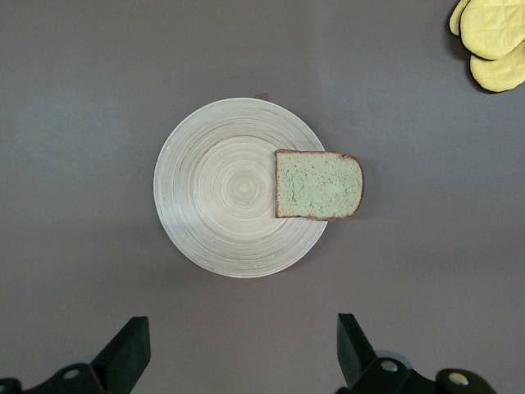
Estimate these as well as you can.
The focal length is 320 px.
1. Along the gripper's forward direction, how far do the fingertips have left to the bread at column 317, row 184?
Close to 35.0 cm.
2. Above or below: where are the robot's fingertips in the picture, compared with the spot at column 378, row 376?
In the picture, the robot's fingertips are above the spot at column 378, row 376.
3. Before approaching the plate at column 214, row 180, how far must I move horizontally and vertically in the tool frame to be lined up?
To line the gripper up with the plate at column 214, row 180 in its own frame, it should move 7.9 cm left and 6.2 cm up.
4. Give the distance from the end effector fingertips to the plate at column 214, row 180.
Looks like 41.6 cm.
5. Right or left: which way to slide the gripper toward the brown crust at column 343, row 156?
Right, as far as I can tell.
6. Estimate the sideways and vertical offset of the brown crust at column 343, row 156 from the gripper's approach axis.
Move the gripper 13.0 cm right and 10.1 cm up.
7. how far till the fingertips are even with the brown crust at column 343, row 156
Around 33.6 cm forward.
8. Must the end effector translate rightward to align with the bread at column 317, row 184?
Yes.
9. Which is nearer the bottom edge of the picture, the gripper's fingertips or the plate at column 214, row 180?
The gripper's fingertips are nearer the bottom of the picture than the plate at column 214, row 180.
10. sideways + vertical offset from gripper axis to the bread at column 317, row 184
To line the gripper up with the bread at column 317, row 184 in its own frame, it should move 9.4 cm right and 5.8 cm up.
